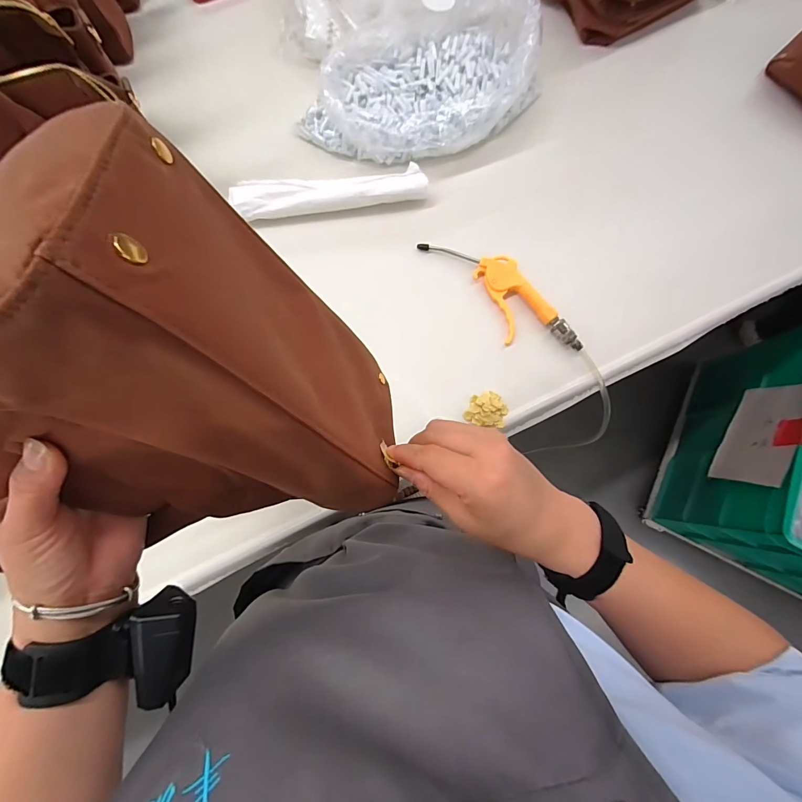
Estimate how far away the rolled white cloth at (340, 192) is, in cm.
58.1
